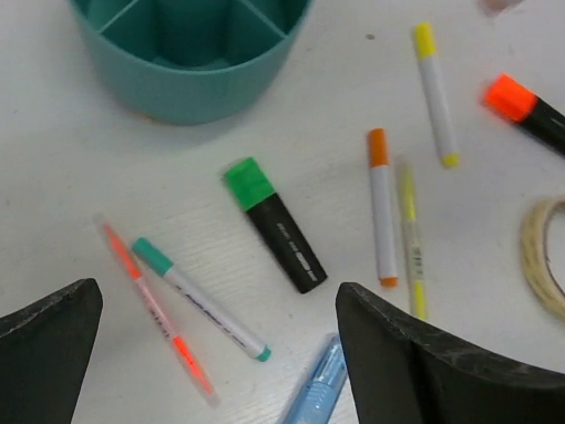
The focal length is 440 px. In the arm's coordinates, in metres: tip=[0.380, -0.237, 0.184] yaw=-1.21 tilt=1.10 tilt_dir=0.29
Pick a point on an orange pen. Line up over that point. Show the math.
Orange pen: at (170, 331)
Spot straight below the gripper: (192, 314)
Error right in the picture ≈ -0.016 m
Error up in the picture ≈ -0.012 m
Picture right, in the arm's axes = (cos(yaw), sin(yaw)) = (cos(-1.21), sin(-1.21)) = (0.353, -0.936)
Picture up, in the arm's axes = (-sin(yaw), cos(yaw)) = (0.936, 0.353)
Move = error right × picture right + error up × picture up = -0.016 × (0.353, -0.936) + (-0.012) × (0.936, 0.353) = (-0.017, 0.011) m
Goal = tip + move = (0.380, -0.237) + (-0.017, 0.011) = (0.363, -0.226) m
Length of the move = √((-0.017)² + 0.011²) = 0.02025 m
Lined up to begin with (within 0.02 m)? 0.02025 ≥ 0.02, so no
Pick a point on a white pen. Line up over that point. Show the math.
White pen: at (155, 259)
Spot straight below the gripper: (192, 314)
Error right in the picture ≈ -0.028 m
Error up in the picture ≈ 0.037 m
Picture right, in the arm's axes = (cos(yaw), sin(yaw)) = (cos(-1.21), sin(-1.21)) = (0.353, -0.936)
Picture up, in the arm's axes = (-sin(yaw), cos(yaw)) = (0.936, 0.353)
Move = error right × picture right + error up × picture up = -0.028 × (0.353, -0.936) + 0.037 × (0.936, 0.353) = (0.025, 0.039) m
Goal = tip + move = (0.380, -0.237) + (0.025, 0.039) = (0.405, -0.198) m
Length of the move = √(0.025² + 0.039²) = 0.046 m
Lined up to begin with (within 0.02 m)? 0.046 ≥ 0.02, so no
